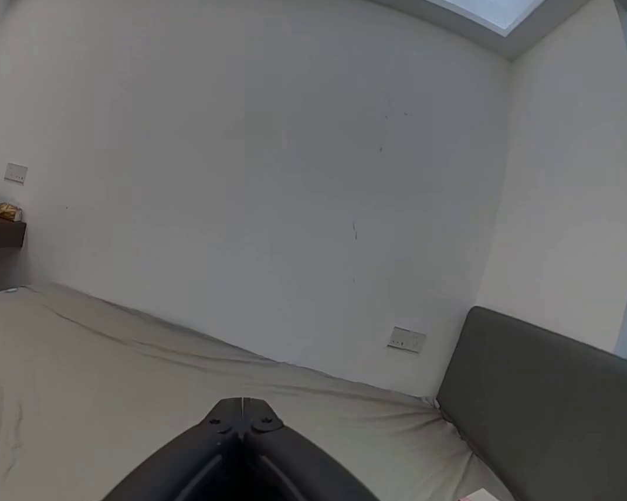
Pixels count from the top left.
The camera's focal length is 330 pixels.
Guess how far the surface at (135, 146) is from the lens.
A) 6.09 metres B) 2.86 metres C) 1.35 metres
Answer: C
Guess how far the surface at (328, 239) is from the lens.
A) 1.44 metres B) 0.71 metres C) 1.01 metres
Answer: A
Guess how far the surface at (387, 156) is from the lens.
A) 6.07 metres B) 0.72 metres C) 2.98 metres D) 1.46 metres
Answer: D
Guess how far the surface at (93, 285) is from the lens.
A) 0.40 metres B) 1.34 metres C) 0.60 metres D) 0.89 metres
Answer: B
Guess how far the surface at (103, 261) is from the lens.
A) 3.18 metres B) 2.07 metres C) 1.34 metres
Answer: C
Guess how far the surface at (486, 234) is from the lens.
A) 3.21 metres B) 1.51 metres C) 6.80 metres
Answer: B
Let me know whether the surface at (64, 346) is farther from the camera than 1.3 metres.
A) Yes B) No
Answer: B
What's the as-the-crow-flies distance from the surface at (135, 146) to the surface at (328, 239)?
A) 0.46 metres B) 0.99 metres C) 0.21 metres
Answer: B
